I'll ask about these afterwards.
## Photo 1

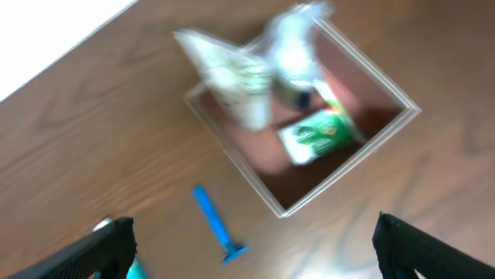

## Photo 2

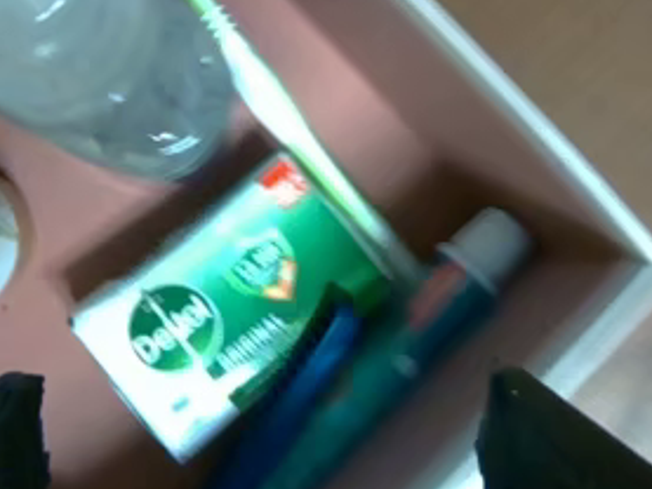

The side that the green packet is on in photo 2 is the left.
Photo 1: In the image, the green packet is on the right.
